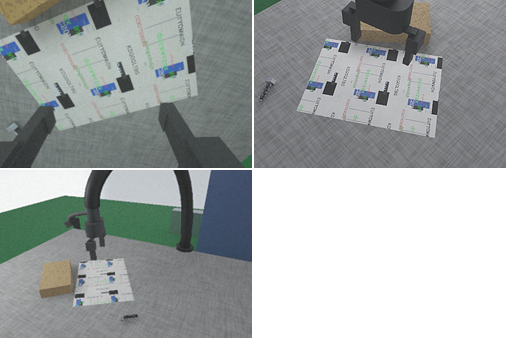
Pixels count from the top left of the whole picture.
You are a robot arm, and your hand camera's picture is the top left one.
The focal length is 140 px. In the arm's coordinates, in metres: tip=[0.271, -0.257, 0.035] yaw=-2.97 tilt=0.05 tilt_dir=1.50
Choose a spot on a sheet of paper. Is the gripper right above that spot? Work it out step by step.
Sheet of paper: at (110, 53)
Going straight down, the gripper lands at: (110, 65)
Error right in the image ≈ 0.002 m
Error up in the image ≈ 0.021 m
Image right, in the arm's axes = (cos(yaw), sin(yaw)) = (cos(-2.97), sin(-2.97)) = (-0.985, -0.171)
Image up, in the arm's axes = (-sin(yaw), cos(yaw)) = (0.171, -0.985)
Move = error right × image right + error up × image up = 0.002 × (-0.985, -0.171) + 0.021 × (0.171, -0.985) = (0.002, -0.021) m
Target = tip + move = (0.271, -0.257) + (0.002, -0.021) = (0.273, -0.278) m
Distance to move = √(0.002² + (-0.021)²) = 0.021 m
Lined up (within 0.02 m)? 0.021 ≥ 0.02, so no
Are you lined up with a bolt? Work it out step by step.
Bolt: at (13, 127)
Going straight down, the gripper lands at: (110, 65)
Error right in the image ≈ -0.205 m
Error up in the image ≈ -0.128 m
Image right, in the arm's axes = (cos(yaw), sin(yaw)) = (cos(-2.97), sin(-2.97)) = (-0.985, -0.171)
Image up, in the arm's axes = (-sin(yaw), cos(yaw)) = (0.171, -0.985)
Move = error right × image right + error up × image up = -0.205 × (-0.985, -0.171) + (-0.128) × (0.171, -0.985) = (0.180, 0.161) m
Target = tip + move = (0.271, -0.257) + (0.180, 0.161) = (0.451, -0.096) m
Distance to move = √(0.180² + 0.161²) = 0.241 m
Lined up (within 0.02 m)? 0.241 ≥ 0.02, so no
